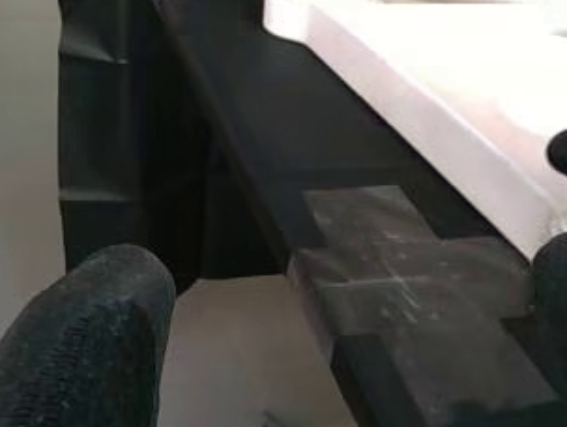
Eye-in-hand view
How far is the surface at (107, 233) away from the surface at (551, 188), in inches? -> About 28.9 inches
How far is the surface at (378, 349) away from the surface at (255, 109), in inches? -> About 8.2 inches
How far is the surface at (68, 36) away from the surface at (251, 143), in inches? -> About 20.6 inches
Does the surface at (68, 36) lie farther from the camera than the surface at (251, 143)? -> Yes
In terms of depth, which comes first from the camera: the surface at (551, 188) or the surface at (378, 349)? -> The surface at (378, 349)
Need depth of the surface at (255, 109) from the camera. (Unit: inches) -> About 18.0 inches
